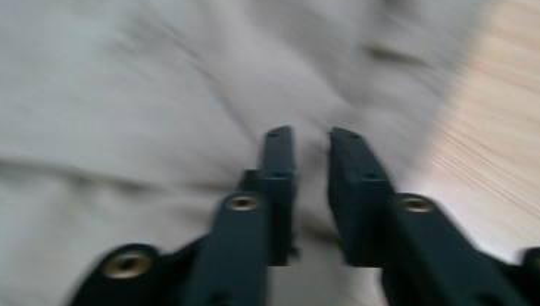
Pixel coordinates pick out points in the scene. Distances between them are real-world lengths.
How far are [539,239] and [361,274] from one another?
8.3cm

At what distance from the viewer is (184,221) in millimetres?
117

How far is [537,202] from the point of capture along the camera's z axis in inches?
5.10

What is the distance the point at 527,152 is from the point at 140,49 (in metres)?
0.204

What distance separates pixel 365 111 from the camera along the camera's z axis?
152 millimetres

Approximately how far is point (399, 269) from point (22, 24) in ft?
0.796

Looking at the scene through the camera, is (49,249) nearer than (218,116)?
Yes

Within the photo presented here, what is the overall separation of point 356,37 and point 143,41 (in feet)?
0.394

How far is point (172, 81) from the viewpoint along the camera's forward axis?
0.554ft

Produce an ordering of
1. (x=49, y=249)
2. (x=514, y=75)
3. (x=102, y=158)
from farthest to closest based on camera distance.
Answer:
(x=514, y=75) → (x=102, y=158) → (x=49, y=249)

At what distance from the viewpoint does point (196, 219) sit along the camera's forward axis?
11.6cm

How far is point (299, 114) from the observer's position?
0.493ft

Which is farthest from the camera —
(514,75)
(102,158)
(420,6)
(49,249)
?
(420,6)

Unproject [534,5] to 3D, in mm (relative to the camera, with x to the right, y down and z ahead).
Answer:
(163, -91, 186)

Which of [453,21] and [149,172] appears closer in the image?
[149,172]

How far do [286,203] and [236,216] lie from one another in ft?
0.052

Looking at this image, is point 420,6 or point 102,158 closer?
point 102,158

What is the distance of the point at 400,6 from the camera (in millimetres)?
183

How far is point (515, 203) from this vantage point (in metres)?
0.130

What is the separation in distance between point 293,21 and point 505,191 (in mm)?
135

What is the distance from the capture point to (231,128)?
0.480 feet

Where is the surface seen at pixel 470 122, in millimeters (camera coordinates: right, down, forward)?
(97, -15, 150)

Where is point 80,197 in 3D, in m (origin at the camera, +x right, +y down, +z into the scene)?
(-0.074, 0.017, 0.129)
